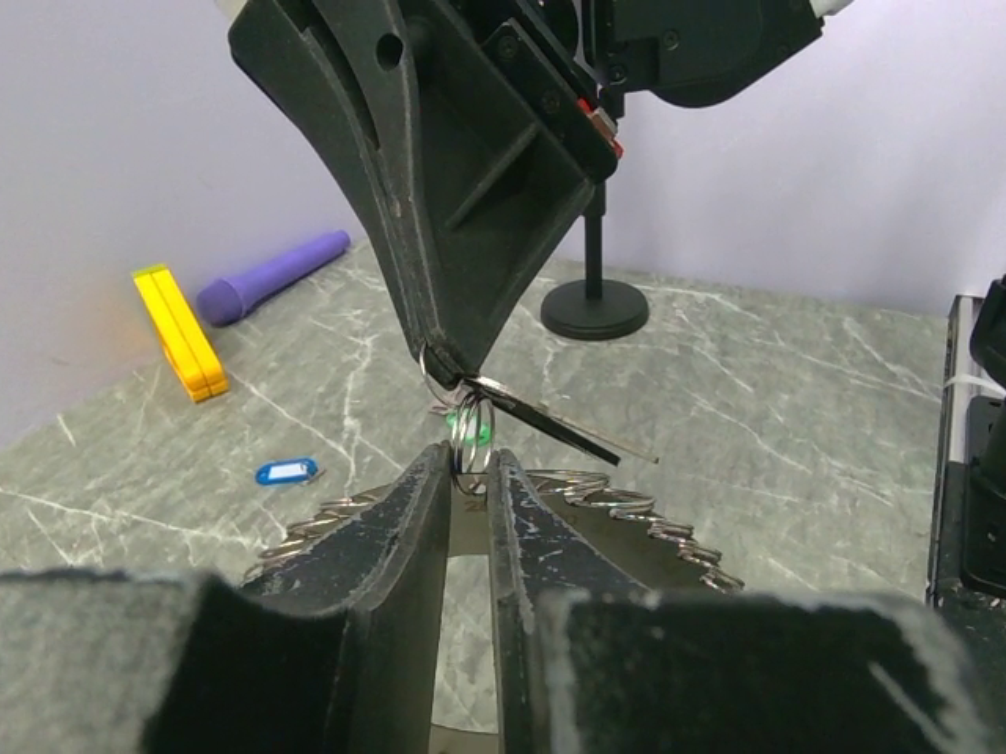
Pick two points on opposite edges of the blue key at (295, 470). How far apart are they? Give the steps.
True size ≈ 5.1 cm
Edges: (255, 477), (318, 467)
Size in the image = √((318 − 255)² + (477 − 467)²) = 64 px
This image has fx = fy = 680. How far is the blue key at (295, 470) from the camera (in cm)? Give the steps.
Distance from the camera = focal length × true size / size in the image = 680 × 5.1 / 64 = 54.2 cm
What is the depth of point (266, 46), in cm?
18.3
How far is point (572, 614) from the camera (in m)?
0.034
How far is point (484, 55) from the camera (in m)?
0.178
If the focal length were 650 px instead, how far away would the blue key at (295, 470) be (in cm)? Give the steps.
Distance from the camera = focal length × true size / size in the image = 650 × 5.1 / 64 = 51.8 cm
